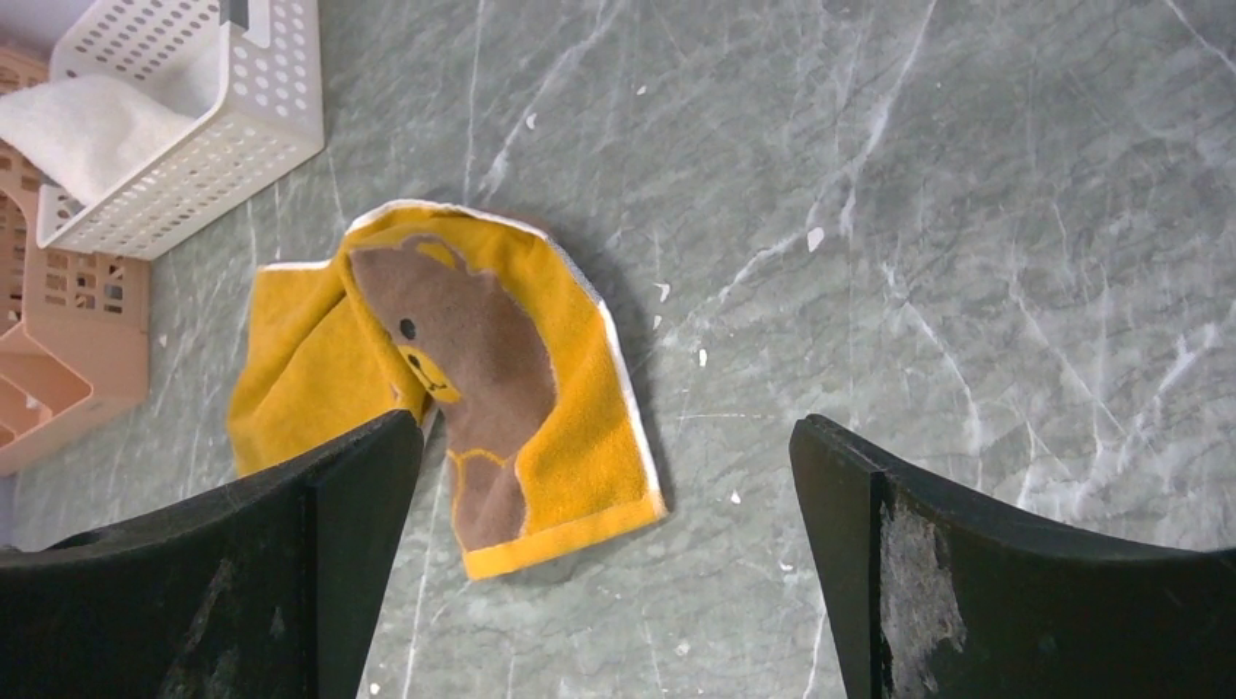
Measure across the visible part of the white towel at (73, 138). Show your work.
Actual size ≈ 10.4 cm
Opposite edges: (46, 173), (120, 81)
Size in pixels = √((120 - 46)² + (173 - 81)²) = 118 px
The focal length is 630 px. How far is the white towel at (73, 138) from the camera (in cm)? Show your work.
Distance = focal length · actual size / size in pixels = 630 · 10.4 / 118 = 55.5 cm
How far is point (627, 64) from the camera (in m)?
0.353
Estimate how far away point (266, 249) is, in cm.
51.3
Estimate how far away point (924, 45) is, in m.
0.273
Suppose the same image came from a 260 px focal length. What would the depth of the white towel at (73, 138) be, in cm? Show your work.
Distance = focal length · actual size / size in pixels = 260 · 10.4 / 118 = 22.9 cm
